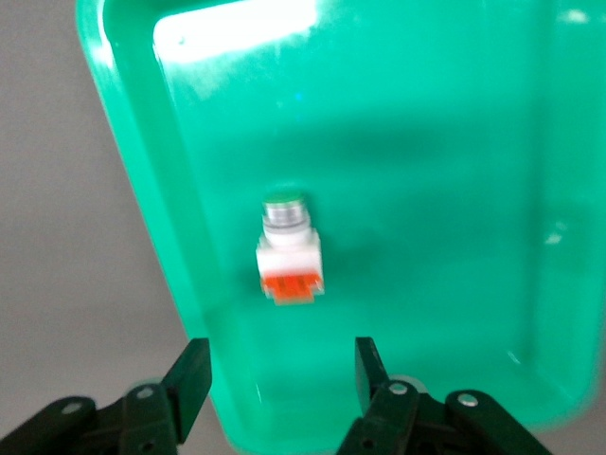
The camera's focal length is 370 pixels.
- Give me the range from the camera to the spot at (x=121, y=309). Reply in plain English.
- The spot at (x=121, y=309) sits about 0.264 m away.
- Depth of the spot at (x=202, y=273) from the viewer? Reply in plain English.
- It's roughly 0.232 m from the lens.
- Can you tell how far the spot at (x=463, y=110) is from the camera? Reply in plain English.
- Somewhere near 0.214 m.
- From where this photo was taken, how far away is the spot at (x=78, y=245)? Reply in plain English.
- About 0.245 m from the camera.
